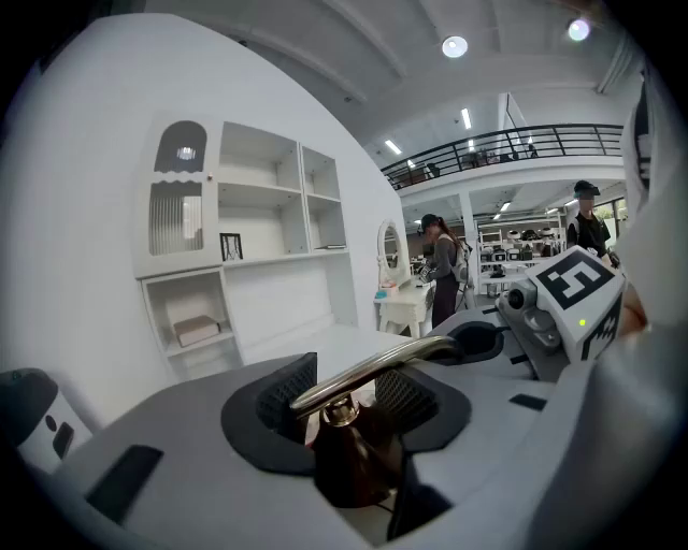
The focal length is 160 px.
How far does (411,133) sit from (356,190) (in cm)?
357.4

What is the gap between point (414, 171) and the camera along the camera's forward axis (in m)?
3.924

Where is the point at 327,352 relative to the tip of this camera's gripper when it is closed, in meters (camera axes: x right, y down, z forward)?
(-0.102, 0.369, 0.706)

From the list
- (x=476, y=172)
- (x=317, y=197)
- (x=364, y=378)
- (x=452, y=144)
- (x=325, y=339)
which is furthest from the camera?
(x=452, y=144)

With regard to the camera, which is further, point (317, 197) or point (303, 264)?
point (303, 264)

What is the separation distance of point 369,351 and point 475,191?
4469mm

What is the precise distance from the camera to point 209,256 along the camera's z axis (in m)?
0.453

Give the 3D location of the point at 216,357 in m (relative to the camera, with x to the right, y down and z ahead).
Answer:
(-0.634, 0.411, 0.626)

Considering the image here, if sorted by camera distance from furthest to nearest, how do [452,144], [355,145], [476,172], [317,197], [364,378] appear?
[452,144], [476,172], [355,145], [317,197], [364,378]

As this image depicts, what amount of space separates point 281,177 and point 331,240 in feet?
1.653

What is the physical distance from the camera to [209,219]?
449mm

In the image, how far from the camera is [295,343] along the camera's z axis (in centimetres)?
93.1

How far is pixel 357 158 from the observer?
62.68 inches

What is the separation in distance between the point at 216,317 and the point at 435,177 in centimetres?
495.3

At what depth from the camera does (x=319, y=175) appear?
3.395 feet

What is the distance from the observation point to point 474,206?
3.806 metres

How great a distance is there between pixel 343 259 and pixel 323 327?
50.1cm

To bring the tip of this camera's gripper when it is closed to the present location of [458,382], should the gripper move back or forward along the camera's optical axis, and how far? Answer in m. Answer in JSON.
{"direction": "back", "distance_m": 0.063}

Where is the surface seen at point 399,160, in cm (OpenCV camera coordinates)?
(157.5, -330.0, 400.3)

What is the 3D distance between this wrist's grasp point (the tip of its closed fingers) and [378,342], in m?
0.852

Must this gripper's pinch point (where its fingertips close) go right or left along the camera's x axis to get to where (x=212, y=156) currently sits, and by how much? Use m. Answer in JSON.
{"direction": "left", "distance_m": 0.508}

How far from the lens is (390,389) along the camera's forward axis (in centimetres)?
7.3

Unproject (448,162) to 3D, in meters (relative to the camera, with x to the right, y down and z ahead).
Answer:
(2.898, -3.123, 3.540)

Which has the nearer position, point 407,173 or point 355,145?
point 355,145

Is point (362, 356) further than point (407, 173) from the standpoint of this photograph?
No

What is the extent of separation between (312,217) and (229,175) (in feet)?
1.882

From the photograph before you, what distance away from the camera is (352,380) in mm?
68
